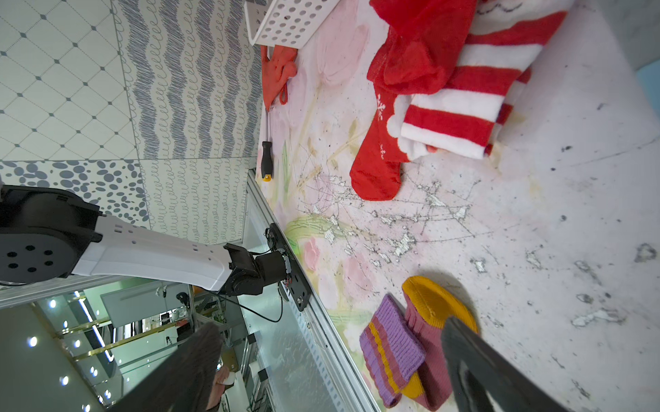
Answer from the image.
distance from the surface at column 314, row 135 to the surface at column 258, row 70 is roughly 11.6 in
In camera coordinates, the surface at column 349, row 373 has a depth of 15.5 in.
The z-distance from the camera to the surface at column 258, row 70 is 21.7 in.
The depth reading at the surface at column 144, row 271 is 13.0 in.
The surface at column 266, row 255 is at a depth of 19.9 in.
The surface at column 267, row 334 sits 28.4 in from the camera.
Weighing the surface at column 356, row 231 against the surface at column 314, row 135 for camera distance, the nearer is the surface at column 356, row 231.
